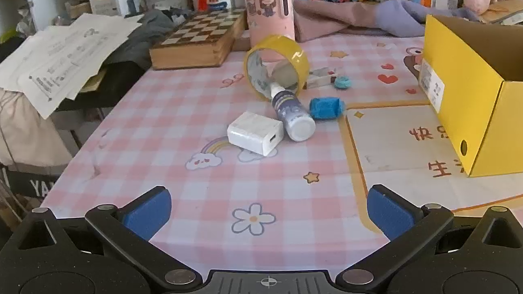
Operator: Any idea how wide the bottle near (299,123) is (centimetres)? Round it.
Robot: about 3 centimetres
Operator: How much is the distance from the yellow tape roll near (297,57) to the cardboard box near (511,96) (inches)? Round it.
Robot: about 11 inches
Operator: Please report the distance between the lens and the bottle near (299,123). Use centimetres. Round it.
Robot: about 35 centimetres
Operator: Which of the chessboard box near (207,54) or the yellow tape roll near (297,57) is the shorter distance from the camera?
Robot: the yellow tape roll
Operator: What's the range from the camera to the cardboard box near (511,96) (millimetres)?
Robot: about 213 millimetres
